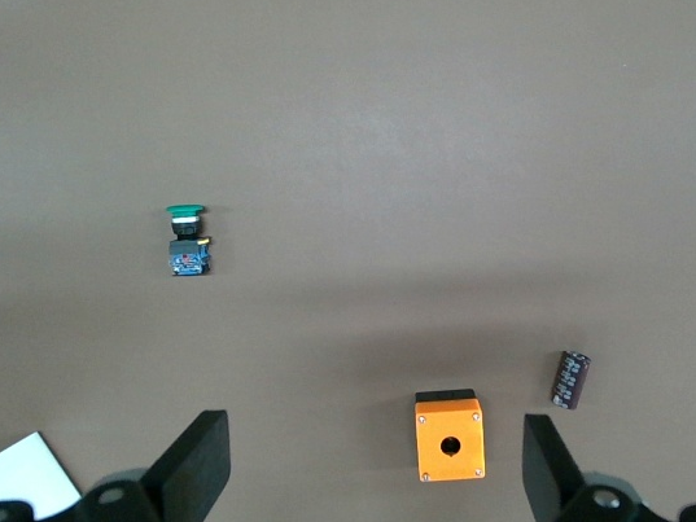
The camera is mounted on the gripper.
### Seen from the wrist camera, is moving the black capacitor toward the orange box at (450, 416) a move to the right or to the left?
left

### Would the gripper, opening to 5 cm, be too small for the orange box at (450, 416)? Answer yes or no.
yes

